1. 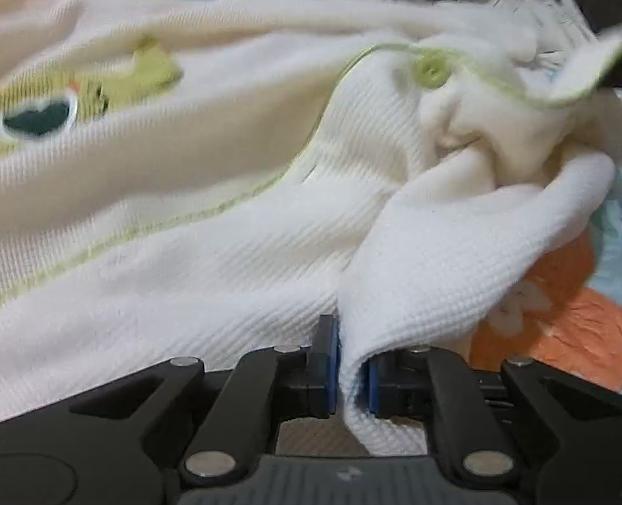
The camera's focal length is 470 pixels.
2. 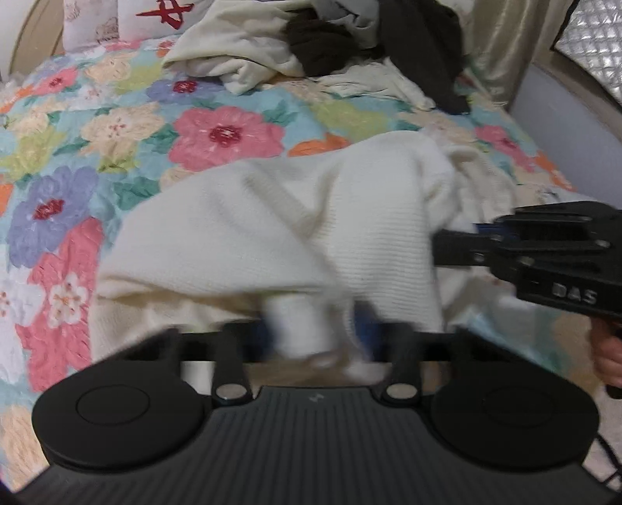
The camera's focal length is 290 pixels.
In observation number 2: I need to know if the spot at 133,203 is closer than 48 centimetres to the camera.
Yes
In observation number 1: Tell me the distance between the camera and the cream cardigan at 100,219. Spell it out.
Seventeen centimetres
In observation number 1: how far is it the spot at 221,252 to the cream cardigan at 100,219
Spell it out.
Five centimetres
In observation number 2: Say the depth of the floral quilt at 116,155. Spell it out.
Thirty-one centimetres
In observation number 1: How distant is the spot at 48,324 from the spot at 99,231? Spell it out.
Four centimetres
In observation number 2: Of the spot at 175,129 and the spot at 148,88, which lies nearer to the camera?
The spot at 175,129
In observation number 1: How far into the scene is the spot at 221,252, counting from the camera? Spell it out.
Sixteen centimetres
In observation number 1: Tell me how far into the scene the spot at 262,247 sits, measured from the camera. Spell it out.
Sixteen centimetres
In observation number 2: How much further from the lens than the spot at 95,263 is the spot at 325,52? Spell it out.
Twenty-six centimetres
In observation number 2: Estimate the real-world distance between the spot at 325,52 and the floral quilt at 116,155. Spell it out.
Forty-one centimetres
